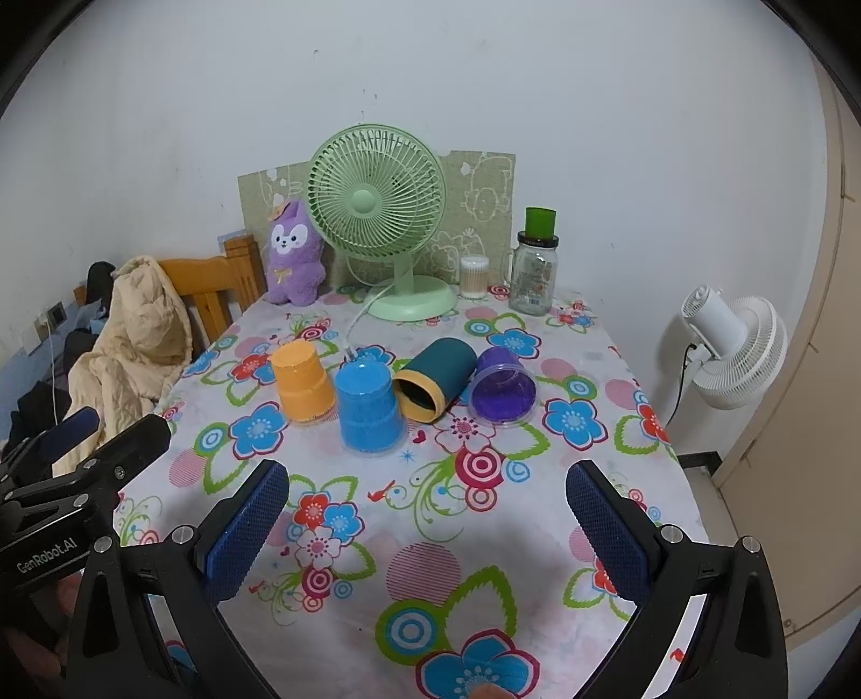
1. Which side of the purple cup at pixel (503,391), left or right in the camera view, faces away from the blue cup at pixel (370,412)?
Right
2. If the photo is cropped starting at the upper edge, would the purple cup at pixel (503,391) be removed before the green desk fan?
No
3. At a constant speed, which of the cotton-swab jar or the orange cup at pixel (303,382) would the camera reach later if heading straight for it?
The cotton-swab jar
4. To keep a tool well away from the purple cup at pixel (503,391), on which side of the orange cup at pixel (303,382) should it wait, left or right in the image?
Left
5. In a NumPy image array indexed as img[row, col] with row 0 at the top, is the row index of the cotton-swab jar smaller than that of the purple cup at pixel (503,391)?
Yes
